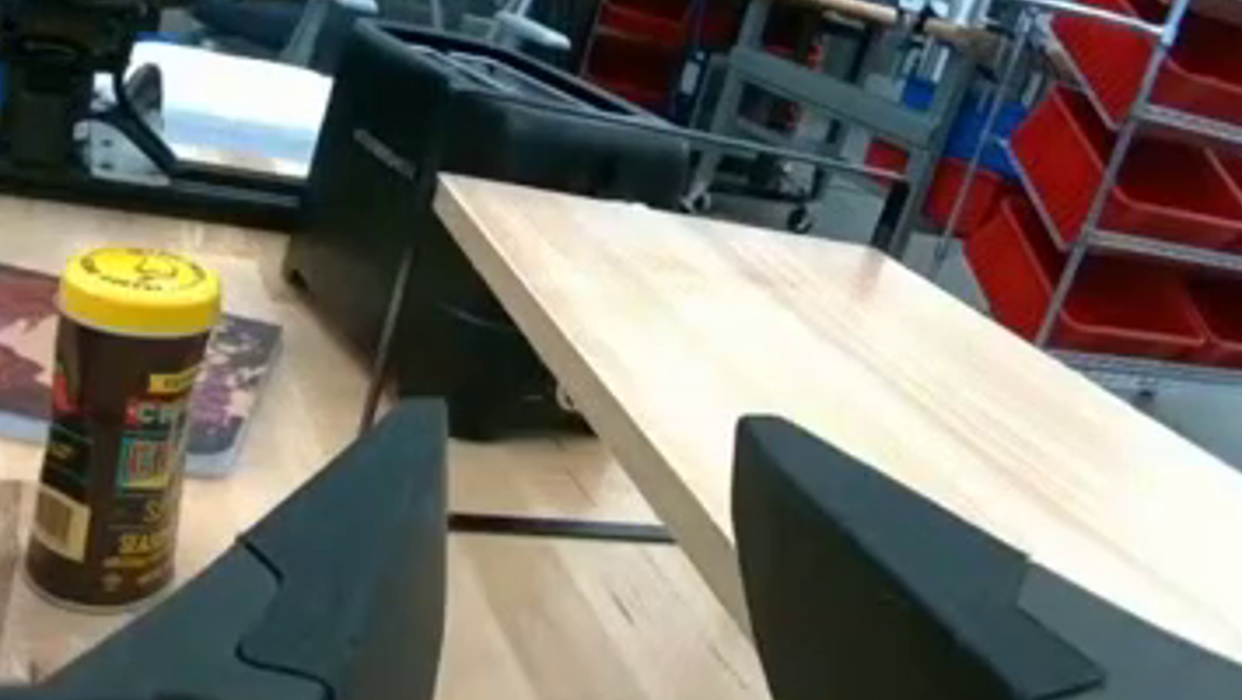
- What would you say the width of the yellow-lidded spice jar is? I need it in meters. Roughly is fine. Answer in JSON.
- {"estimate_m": 0.04}
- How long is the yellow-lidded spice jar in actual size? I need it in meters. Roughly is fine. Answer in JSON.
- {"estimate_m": 0.12}
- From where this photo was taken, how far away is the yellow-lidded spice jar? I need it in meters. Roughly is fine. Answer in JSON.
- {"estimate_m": 0.33}
